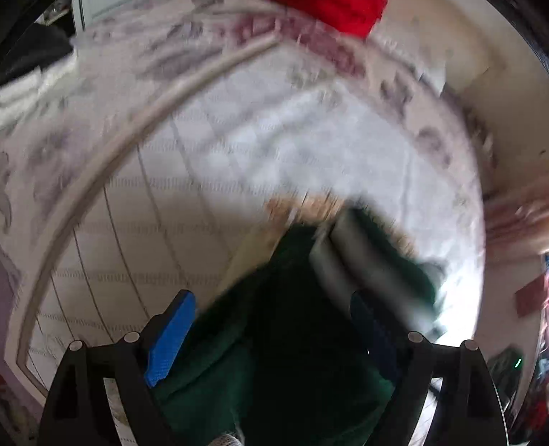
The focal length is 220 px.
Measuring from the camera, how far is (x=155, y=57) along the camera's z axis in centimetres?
29.1

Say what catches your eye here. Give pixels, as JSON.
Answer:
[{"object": "green garment", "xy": [288, 345]}]

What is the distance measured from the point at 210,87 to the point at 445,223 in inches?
21.87

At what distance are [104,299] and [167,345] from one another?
182mm

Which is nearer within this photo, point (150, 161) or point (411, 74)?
point (150, 161)

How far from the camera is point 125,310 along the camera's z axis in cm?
18.3

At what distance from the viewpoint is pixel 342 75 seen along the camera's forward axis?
17.14 inches

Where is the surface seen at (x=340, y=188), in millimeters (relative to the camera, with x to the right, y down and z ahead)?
(98, -51, 313)

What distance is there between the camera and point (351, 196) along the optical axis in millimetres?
317

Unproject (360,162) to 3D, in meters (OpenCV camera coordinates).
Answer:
(0.146, -0.103, 0.345)

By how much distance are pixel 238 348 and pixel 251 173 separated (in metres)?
0.203

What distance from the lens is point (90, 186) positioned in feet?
0.659

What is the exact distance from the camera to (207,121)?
0.902ft

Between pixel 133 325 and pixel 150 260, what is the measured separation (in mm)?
76

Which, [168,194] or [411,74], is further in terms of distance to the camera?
[411,74]

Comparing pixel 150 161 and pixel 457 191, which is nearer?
pixel 150 161

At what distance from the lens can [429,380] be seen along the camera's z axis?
0.041 m

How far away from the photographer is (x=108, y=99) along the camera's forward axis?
0.787 ft
